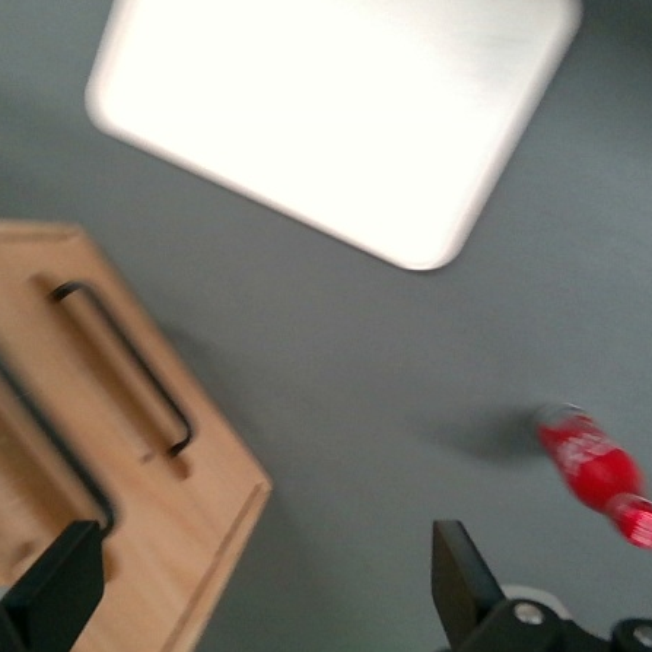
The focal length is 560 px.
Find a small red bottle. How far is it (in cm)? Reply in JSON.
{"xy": [598, 470], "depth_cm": 42.8}
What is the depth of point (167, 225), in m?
0.573
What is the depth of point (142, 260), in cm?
58.5
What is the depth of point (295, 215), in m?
0.548
